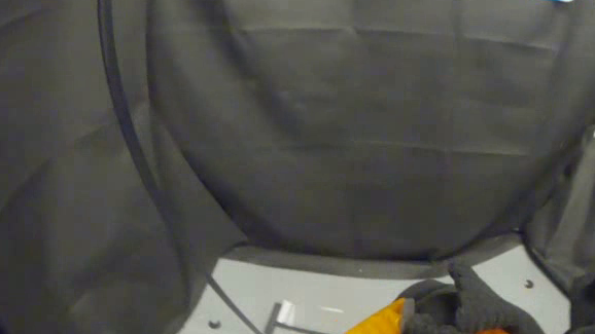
- Please determine how far apart the small metal bracket at (x=282, y=333) and the spot at (x=276, y=261) are.
- 36.4 centimetres.
- What is the distance between the camera and the spot at (x=583, y=46)?
- 63.9 centimetres.
- Depth comparison between the spot at (x=364, y=184) and the spot at (x=330, y=80): which is farther?
- The spot at (x=364, y=184).
- Please report the distance between the lens and the small metal bracket at (x=282, y=333).
- 93.5 centimetres.
